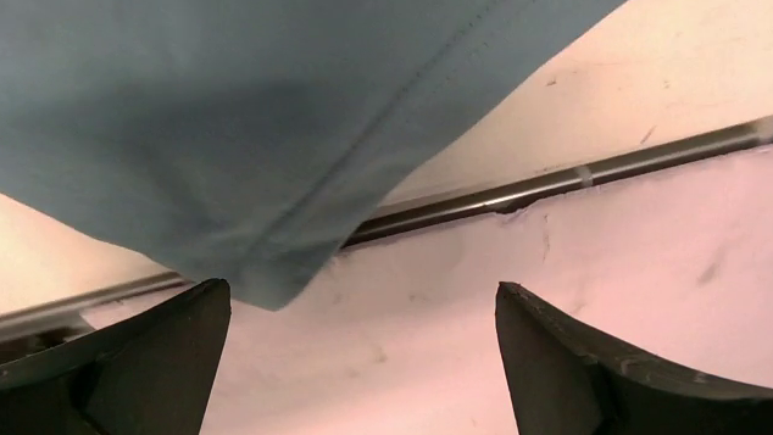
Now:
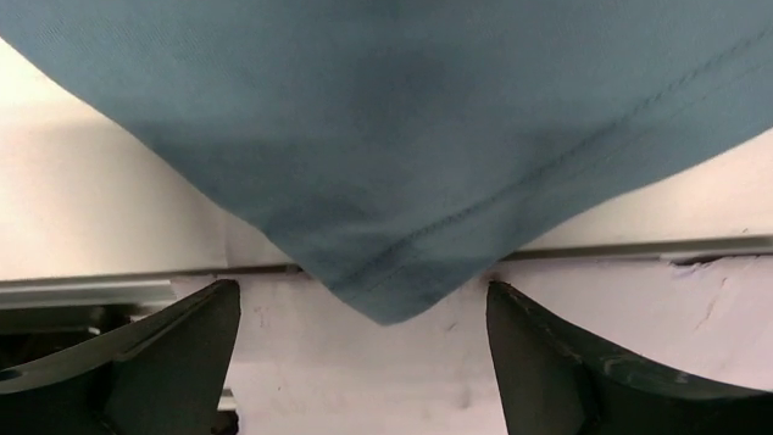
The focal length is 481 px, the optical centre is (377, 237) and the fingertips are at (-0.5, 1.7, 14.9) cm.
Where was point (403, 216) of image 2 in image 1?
[248, 219]
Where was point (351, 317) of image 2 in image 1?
[244, 309]
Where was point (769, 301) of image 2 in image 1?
[592, 225]
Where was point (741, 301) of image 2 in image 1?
[569, 229]
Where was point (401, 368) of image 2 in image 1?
[310, 342]
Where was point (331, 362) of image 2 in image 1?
[248, 348]
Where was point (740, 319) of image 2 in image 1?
[576, 245]
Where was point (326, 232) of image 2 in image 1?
[193, 244]
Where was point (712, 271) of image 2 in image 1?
[533, 212]
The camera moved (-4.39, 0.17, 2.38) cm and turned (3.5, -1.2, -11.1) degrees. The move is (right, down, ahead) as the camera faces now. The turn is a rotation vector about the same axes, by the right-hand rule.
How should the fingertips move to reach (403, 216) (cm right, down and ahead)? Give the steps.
Same point in image 1: (248, 219)
Lens distortion: small
Without the rotation = (248, 219) rotated by (-3.5, 1.2, 11.1) degrees = (262, 225)
Disparity in x = 262 - 403 = -141 px
Pixels from centre = 262 - 377 = -115 px
Depth = (focal length * move right - pixels from centre * move ahead) / disparity = (481 * (-4.39) - (-115) * 2.38) / (-141) = (-2111.59 - (-273.7)) / (-141) = -1837.89 / (-141) = 13.0 cm
Right of the camera = (x - centre x) * depth / focal length = (403 - 377) * 13.0 / 481 = 0.7 cm
Down from the camera = (y - centre y) * depth / focal length = (216 - 237) * 13.0 / 481 = -0.6 cm
Offset = (right, down, depth) - fingertips = (0.7, -0.6, 13.0) - (-0.5, 1.7, 14.9) = (1.2, -2.3, -1.9) cm
Between the fingers? no
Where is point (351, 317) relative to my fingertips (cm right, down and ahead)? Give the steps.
Same point in image 1: (244, 309)
Lens distortion: small
Without the rotation = (244, 309) rotated by (-3.5, 1.2, 11.1) degrees = (239, 312)
Disparity in x = 239 - 351 = -112 px
Pixels from centre = 239 - 377 = -138 px
Depth = (focal length * move right - pixels from centre * move ahead) / disparity = (481 * (-4.39) - (-138) * 2.38) / (-112) = (-2111.59 - (-328.44)) / (-112) = -1783.15 / (-112) = 15.9 cm
Right of the camera = (x - centre x) * depth / focal length = (351 - 377) * 15.9 / 481 = -0.9 cm
Down from the camera = (y - centre y) * depth / focal length = (317 - 237) * 15.9 / 481 = 2.6 cm
Offset = (right, down, depth) - fingertips = (-0.9, 2.6, 15.9) - (-0.5, 1.7, 14.9) = (-0.4, 0.9, 1.0) cm
Between the fingers? maybe
